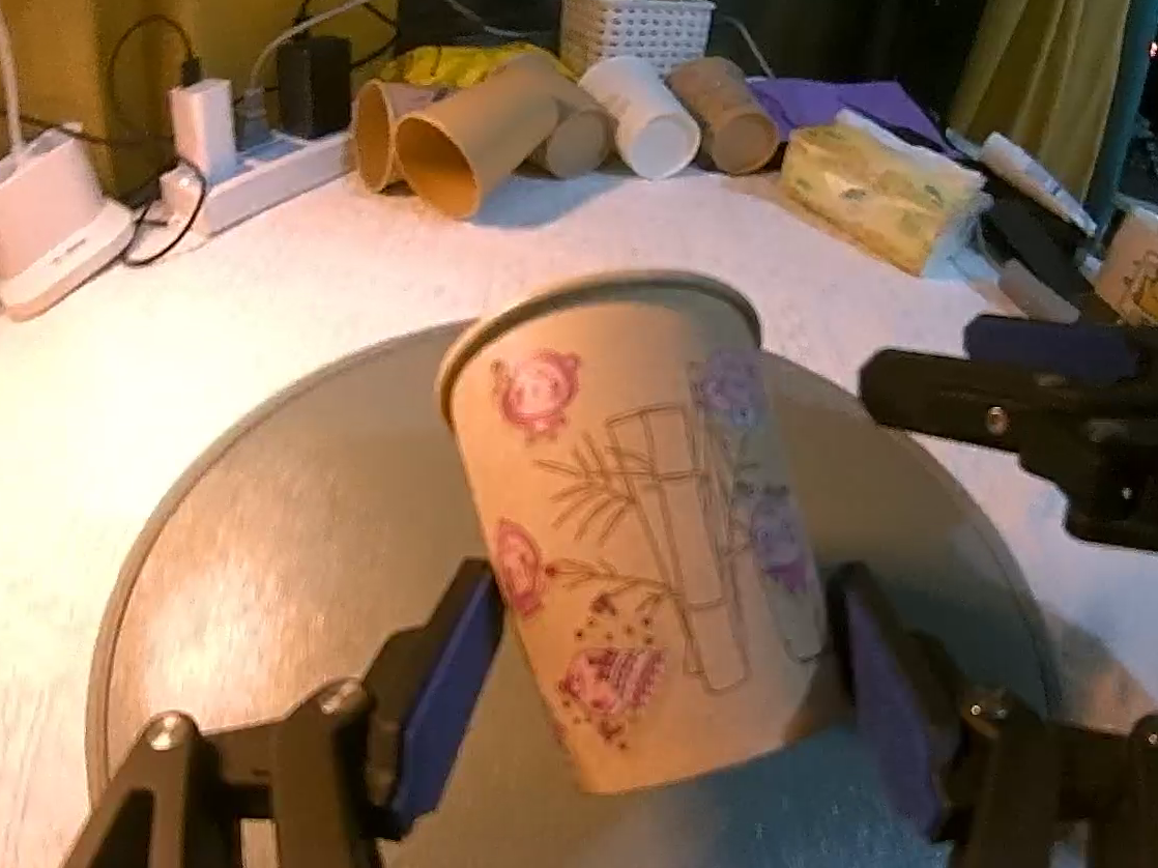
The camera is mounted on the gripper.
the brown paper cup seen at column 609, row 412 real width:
5.2 cm
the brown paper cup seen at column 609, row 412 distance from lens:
9.7 cm
